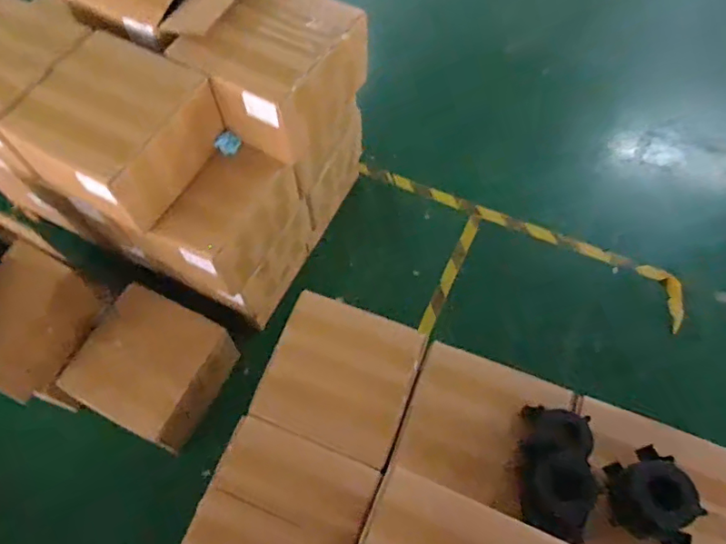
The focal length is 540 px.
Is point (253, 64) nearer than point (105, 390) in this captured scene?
Yes

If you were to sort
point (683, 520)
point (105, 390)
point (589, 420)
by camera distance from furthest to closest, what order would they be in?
point (105, 390), point (589, 420), point (683, 520)

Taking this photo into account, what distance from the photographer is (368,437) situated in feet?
3.943

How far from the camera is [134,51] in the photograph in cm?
112.9

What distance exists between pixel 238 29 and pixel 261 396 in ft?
2.586

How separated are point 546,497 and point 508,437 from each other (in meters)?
0.127

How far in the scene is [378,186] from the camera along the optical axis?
5.790ft

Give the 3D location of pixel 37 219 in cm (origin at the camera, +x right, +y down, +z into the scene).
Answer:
(-106.7, -17.3, 170.3)

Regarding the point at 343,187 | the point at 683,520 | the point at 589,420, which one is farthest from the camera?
the point at 343,187

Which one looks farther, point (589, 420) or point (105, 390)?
point (105, 390)

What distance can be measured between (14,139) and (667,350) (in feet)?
6.219

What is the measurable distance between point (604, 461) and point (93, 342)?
118.2 centimetres

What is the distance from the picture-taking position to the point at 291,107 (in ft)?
3.514

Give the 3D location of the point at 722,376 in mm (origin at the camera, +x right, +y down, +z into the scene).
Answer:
(1089, 319, 1752)

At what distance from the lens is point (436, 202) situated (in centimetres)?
178.0

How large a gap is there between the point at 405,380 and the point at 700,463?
60.9cm

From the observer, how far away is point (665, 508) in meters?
1.028

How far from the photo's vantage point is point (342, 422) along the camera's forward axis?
1202 millimetres

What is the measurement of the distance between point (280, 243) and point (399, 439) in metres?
0.563

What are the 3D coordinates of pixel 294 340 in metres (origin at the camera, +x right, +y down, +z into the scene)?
(-0.157, 0.154, 1.220)

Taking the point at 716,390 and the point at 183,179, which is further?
the point at 716,390

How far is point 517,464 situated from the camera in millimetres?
1102

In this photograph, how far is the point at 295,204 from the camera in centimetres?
136.6
